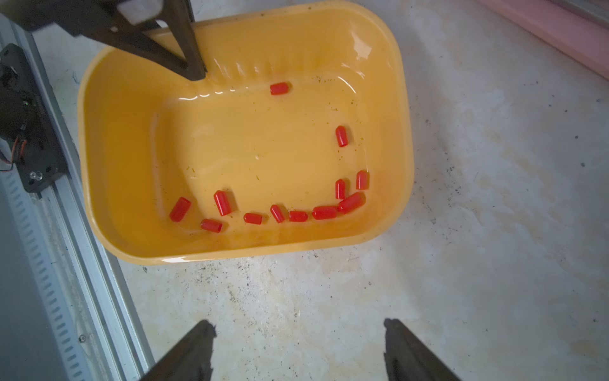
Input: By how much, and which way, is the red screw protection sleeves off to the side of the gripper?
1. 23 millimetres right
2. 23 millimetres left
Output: 1
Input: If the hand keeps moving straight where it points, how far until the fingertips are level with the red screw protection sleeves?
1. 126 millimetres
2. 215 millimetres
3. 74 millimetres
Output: 1
